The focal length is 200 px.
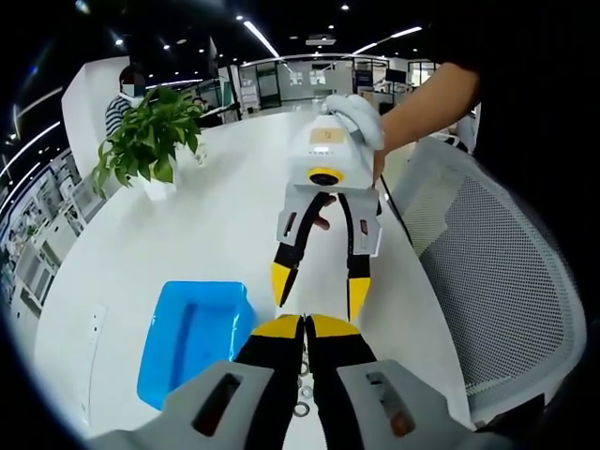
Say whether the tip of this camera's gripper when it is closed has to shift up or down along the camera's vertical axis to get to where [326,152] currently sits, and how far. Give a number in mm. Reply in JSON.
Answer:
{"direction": "up", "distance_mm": 110}

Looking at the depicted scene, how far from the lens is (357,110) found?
0.129 meters

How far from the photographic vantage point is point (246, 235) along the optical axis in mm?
349

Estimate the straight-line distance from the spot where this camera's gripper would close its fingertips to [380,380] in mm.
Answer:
72

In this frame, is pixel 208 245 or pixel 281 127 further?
pixel 281 127

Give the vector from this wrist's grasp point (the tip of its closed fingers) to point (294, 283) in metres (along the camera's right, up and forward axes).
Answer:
(-0.017, -0.020, 0.149)

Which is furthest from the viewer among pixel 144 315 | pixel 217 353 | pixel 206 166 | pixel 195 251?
pixel 206 166

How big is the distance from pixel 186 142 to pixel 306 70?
6059mm

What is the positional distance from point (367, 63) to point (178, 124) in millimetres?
6171

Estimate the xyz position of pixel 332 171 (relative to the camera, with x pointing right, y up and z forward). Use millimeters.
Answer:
(20, 40, 139)

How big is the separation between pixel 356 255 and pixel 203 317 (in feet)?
0.704

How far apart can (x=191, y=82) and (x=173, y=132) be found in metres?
5.737

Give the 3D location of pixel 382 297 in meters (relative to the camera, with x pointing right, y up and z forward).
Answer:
(0.102, -0.093, 0.232)

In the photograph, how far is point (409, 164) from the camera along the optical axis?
1.132ft

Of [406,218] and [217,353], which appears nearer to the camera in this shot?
[217,353]

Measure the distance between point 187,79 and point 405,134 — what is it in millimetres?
6088

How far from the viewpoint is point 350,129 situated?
137 mm

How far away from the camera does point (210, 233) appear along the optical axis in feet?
1.187

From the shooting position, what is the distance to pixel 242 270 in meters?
0.288

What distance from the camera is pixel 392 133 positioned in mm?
218

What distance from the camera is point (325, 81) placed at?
4.811m

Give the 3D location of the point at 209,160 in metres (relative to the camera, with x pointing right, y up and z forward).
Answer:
(-0.387, 0.266, 0.711)

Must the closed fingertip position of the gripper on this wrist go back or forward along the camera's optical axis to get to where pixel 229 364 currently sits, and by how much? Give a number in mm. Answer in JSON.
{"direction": "back", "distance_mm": 61}

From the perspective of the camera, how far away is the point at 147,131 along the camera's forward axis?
1.066 feet

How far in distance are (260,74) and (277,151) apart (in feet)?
19.674

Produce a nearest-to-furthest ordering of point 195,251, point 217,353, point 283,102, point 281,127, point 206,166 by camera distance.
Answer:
point 217,353 < point 195,251 < point 206,166 < point 281,127 < point 283,102

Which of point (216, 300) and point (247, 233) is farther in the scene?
point (247, 233)
